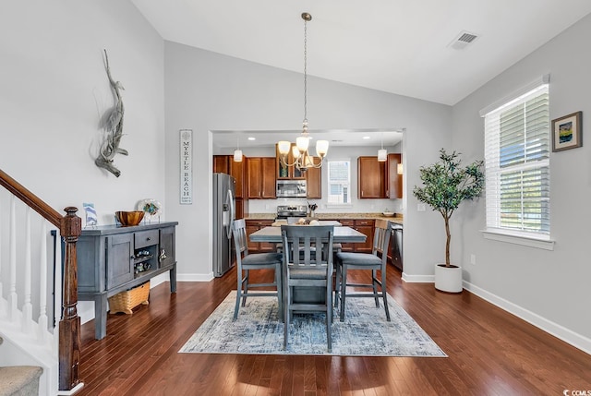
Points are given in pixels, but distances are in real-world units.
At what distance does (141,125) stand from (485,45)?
3.97m

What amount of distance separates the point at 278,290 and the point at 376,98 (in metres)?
3.07

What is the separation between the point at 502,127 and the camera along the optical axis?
339 centimetres

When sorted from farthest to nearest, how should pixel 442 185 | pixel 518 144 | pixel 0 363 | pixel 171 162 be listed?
pixel 171 162 → pixel 442 185 → pixel 518 144 → pixel 0 363

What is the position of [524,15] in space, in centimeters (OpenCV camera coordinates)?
(185, -148, 246)

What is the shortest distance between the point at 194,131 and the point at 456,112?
3.74 metres

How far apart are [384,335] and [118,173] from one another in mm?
3095

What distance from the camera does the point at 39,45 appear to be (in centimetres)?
240

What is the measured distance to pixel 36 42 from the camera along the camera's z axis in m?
2.38

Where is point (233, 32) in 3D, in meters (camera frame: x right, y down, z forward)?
(-0.79, -2.08, 3.83)

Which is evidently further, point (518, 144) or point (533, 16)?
point (518, 144)

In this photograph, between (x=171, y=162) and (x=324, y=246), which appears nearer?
(x=324, y=246)

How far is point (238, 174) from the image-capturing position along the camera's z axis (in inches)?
270

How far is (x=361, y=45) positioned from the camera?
3.46m

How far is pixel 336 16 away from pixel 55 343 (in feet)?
11.5

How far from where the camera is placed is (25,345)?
5.69 feet

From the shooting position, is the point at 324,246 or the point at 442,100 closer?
the point at 324,246

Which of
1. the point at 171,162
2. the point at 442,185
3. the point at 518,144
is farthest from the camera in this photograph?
the point at 171,162

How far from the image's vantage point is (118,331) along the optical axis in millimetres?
2678

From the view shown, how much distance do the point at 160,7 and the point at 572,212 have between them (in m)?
4.76

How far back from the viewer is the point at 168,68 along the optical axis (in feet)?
14.6

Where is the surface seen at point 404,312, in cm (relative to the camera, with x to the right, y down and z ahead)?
(111, 117, 311)

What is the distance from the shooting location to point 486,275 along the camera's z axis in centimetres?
357
